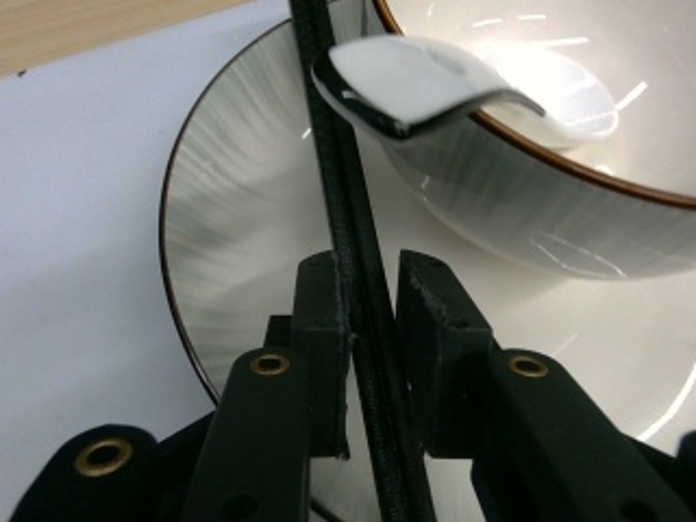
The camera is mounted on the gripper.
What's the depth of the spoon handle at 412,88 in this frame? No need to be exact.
Approx. 0.06 meters

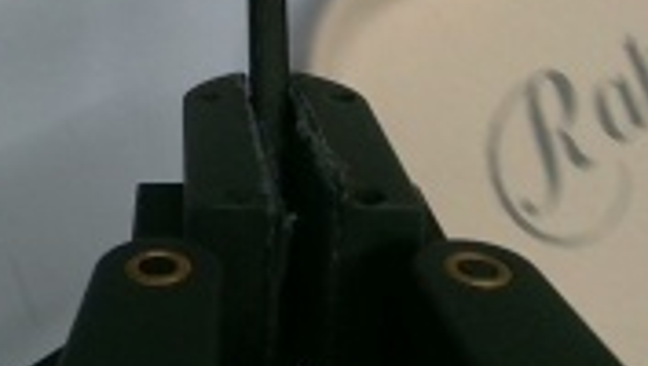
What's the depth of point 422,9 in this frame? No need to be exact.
Approx. 0.17 meters

